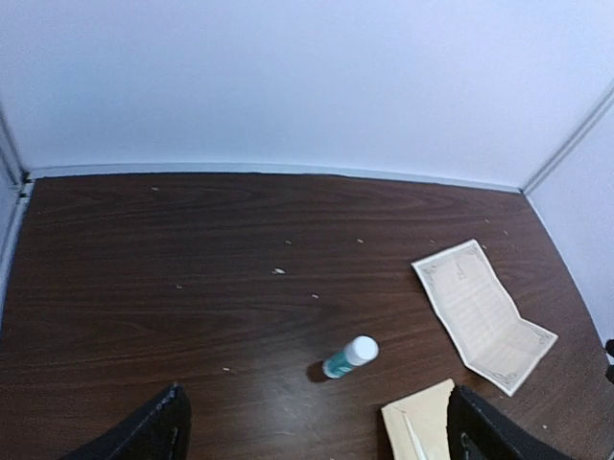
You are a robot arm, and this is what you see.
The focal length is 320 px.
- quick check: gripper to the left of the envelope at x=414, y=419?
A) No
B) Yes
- B
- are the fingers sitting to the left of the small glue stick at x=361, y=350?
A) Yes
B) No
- A
